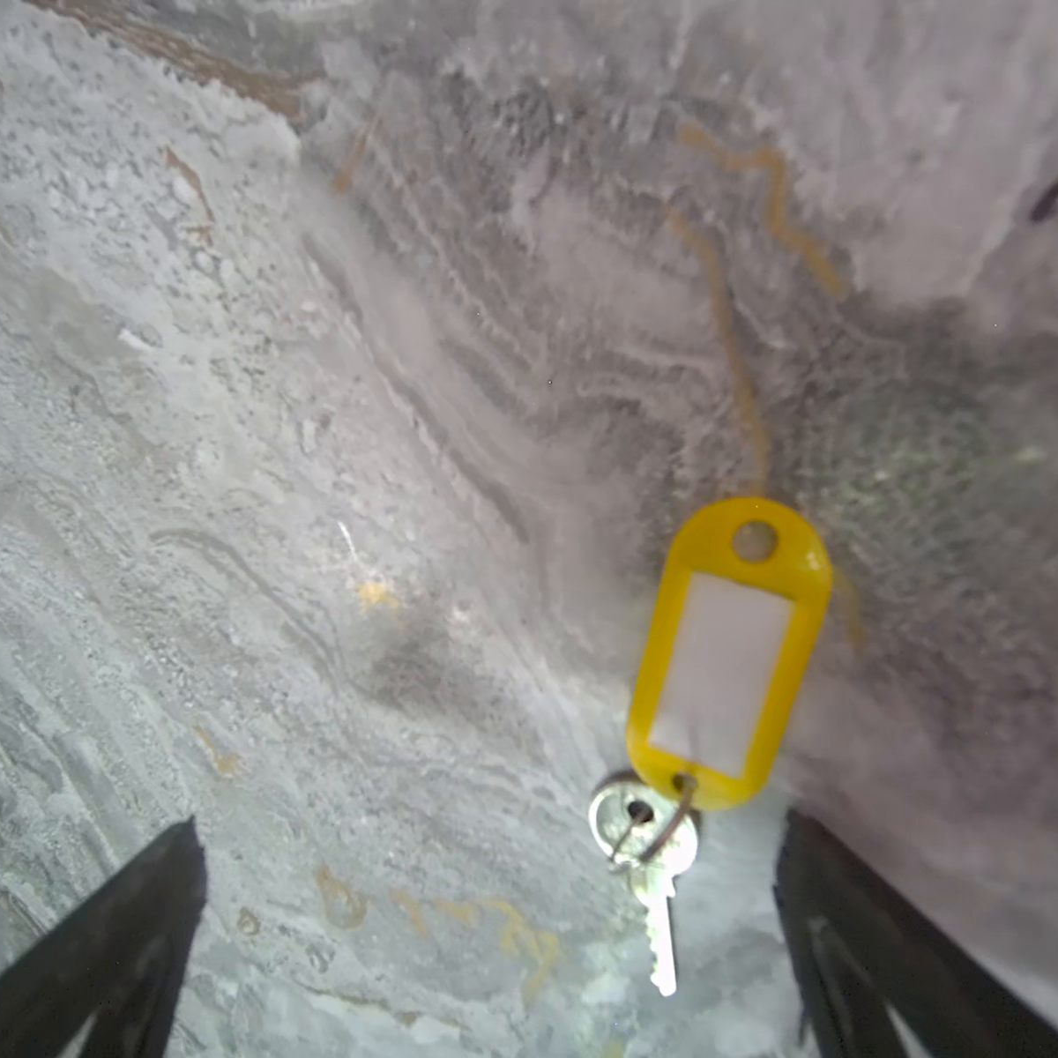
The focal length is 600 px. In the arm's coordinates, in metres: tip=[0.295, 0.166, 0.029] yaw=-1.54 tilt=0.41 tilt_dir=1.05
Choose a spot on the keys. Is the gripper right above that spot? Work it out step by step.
Keys: at (648, 852)
Spot straight below the gripper: (515, 776)
Error right in the image ≈ 0.025 m
Error up in the image ≈ -0.008 m
Image right, in the arm's axes = (cos(yaw), sin(yaw)) = (cos(-1.54), sin(-1.54)) = (0.031, -1.000)
Image up, in the arm's axes = (-sin(yaw), cos(yaw)) = (1.000, 0.031)
Move = error right × image right + error up × image up = 0.025 × (0.031, -1.000) + (-0.008) × (1.000, 0.031) = (-0.007, -0.025) m
Goal = tip + move = (0.295, 0.166) + (-0.007, -0.025) = (0.288, 0.141) m
Distance to move = √((-0.007)² + (-0.025)²) = 0.026 m
Lined up (within 0.02 m)? 0.026 ≥ 0.02, so no
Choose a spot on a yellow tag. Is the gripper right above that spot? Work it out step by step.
Yellow tag: at (726, 655)
Spot straight below the gripper: (515, 776)
Error right in the image ≈ 0.033 m
Error up in the image ≈ 0.032 m
Image right, in the arm's axes = (cos(yaw), sin(yaw)) = (cos(-1.54), sin(-1.54)) = (0.031, -1.000)
Image up, in the arm's axes = (-sin(yaw), cos(yaw)) = (1.000, 0.031)
Move = error right × image right + error up × image up = 0.033 × (0.031, -1.000) + 0.032 × (1.000, 0.031) = (0.033, -0.032) m
Goal = tip + move = (0.295, 0.166) + (0.033, -0.032) = (0.328, 0.134) m
Distance to move = √(0.033² + (-0.032)²) = 0.046 m
Lined up (within 0.02 m)? 0.046 ≥ 0.02, so no
